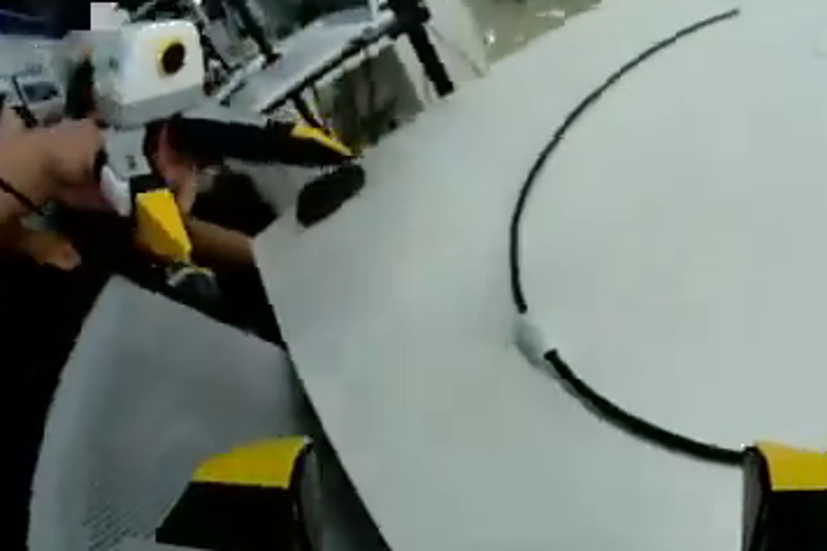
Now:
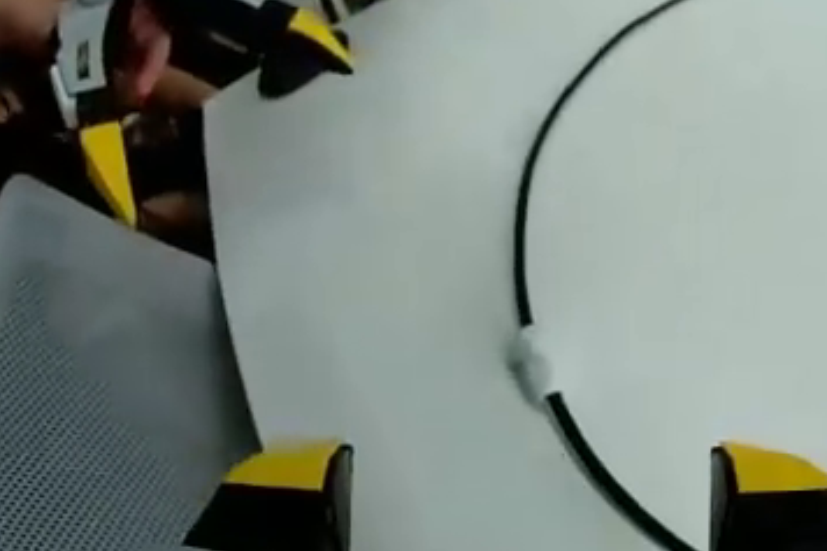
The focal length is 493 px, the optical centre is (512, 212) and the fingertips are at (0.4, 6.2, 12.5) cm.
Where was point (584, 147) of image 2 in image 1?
[560, 201]
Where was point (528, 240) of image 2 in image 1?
[522, 264]
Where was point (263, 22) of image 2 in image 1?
[269, 136]
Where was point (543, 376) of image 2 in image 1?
[538, 340]
